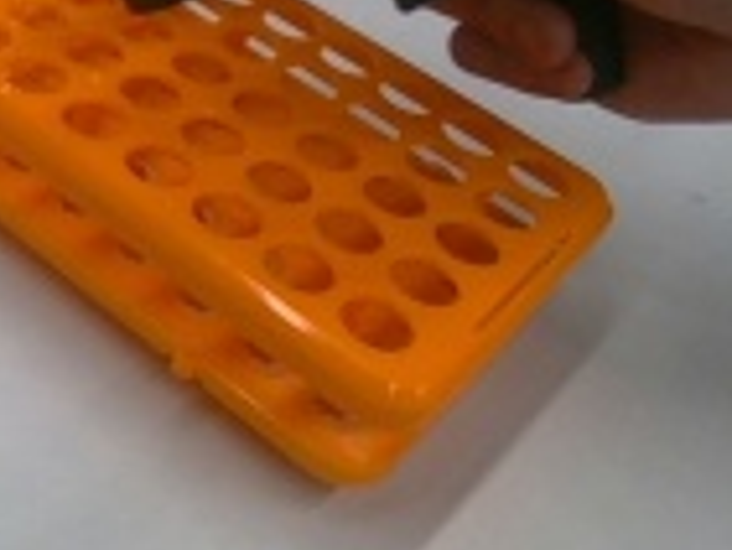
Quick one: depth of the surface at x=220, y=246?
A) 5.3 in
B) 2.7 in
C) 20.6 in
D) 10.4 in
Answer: D) 10.4 in
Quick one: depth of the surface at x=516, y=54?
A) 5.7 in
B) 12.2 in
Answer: B) 12.2 in
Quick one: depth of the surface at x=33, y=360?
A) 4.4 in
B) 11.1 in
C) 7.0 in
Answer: B) 11.1 in
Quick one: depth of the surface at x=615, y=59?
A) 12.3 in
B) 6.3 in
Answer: A) 12.3 in
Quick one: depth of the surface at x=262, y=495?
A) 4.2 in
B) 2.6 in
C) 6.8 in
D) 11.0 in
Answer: D) 11.0 in
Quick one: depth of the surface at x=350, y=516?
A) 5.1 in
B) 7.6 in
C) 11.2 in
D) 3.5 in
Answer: C) 11.2 in
